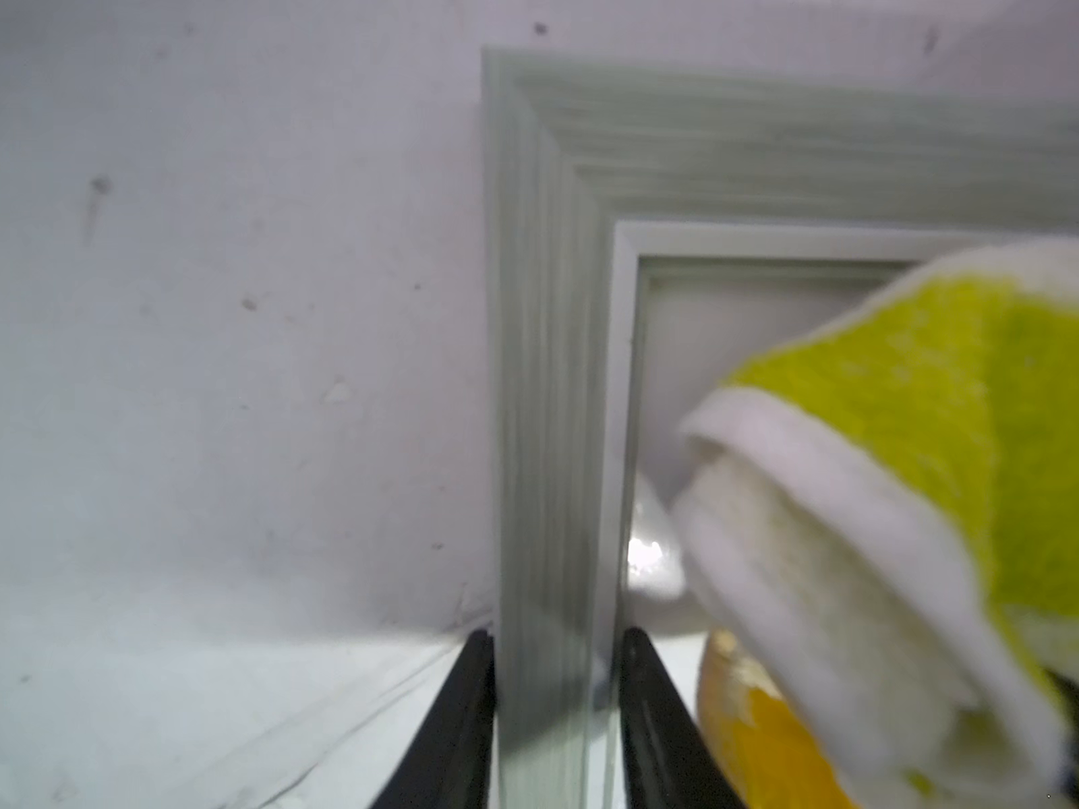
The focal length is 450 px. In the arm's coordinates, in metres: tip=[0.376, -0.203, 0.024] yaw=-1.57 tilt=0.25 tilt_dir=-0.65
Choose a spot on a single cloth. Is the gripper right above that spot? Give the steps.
Single cloth: pixel (1044, 434)
Going straight down, the gripper lands at: (566, 655)
Gap right in the image ≈ 0.057 m
Gap up in the image ≈ 0.054 m
Image right, in the arm's axes = (cos(yaw), sin(yaw)) = (cos(-1.57), sin(-1.57)) = (0.001, -1.000)
Image up, in the arm's axes = (-sin(yaw), cos(yaw)) = (1.000, 0.001)
Move = gap right · image right + gap up · image up = 0.057 · (0.001, -1.000) + 0.054 · (1.000, 0.001) = (0.054, -0.057) m
Goal = tip + move = (0.376, -0.203) + (0.054, -0.057) = (0.430, -0.260) m
Length of the move = √(0.054² + (-0.057)²) = 0.079 m
Lined up (within 0.02 m)? 0.079 ≥ 0.02, so no
